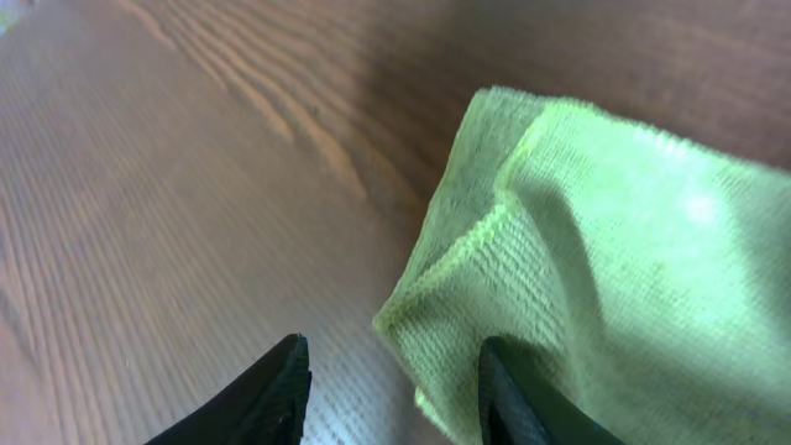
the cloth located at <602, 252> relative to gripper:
55 mm to the right, 20 mm up and 20 mm forward
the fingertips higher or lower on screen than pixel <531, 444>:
higher
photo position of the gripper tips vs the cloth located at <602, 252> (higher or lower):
lower
